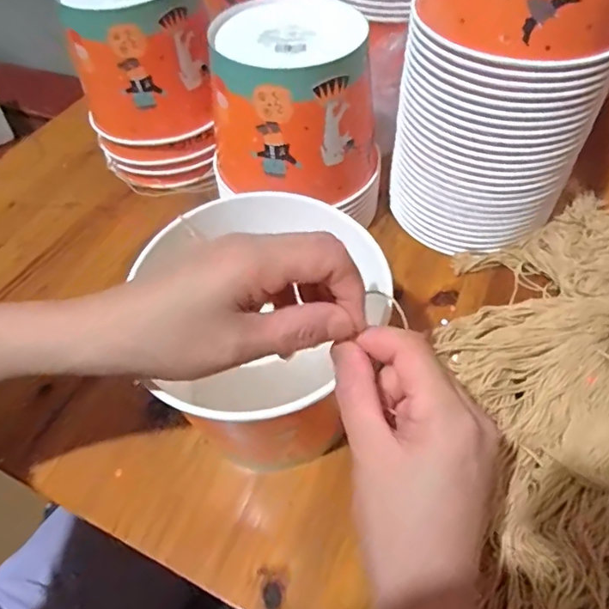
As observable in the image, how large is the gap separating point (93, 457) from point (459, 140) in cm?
39.4

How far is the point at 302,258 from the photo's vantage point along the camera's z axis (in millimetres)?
225

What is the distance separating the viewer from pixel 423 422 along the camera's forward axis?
221 millimetres

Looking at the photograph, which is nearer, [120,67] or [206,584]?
[206,584]

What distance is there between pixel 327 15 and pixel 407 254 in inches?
9.05

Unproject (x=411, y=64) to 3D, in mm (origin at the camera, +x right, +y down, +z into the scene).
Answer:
(90, -202, 396)

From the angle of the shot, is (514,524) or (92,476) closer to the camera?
(514,524)

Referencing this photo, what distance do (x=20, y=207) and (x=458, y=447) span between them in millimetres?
538

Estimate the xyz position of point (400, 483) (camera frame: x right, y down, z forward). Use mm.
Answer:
(41, 74, 220)

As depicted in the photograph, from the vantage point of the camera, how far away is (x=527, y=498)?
1.035ft

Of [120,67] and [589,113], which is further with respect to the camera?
[120,67]

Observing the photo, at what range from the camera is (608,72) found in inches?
14.19

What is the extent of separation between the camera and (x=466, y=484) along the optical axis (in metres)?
0.216

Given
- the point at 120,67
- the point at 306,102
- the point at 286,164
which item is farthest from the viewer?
the point at 120,67

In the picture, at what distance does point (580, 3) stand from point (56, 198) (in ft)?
1.757

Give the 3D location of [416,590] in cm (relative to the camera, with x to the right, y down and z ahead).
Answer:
(4.6, 11.4, 21.4)

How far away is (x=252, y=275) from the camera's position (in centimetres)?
22.2

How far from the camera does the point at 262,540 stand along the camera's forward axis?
34.9cm

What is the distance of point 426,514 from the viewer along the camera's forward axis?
21.6 centimetres

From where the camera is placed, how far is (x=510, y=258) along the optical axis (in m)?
0.469

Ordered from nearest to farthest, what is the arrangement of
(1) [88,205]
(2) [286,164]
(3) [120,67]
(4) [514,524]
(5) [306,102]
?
(4) [514,524] → (5) [306,102] → (2) [286,164] → (3) [120,67] → (1) [88,205]

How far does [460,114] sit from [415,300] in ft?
0.549

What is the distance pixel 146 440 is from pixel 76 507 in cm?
6.1
